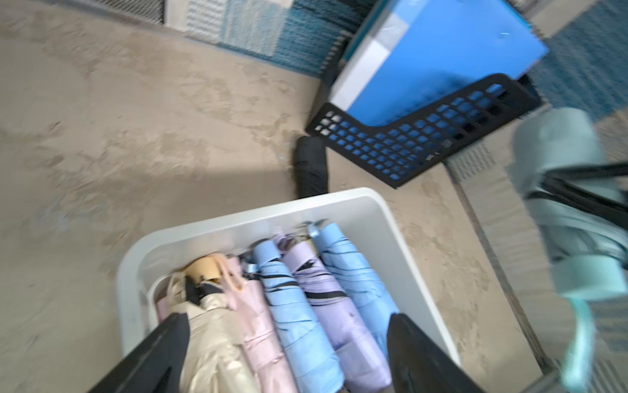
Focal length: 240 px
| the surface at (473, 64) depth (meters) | 0.422 |
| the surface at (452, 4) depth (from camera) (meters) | 0.375 |
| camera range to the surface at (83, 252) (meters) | 0.254 |
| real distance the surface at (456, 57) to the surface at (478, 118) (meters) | 0.100 |
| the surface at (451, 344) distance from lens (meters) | 0.283 |
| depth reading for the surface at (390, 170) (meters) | 0.546 |
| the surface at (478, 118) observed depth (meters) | 0.427 |
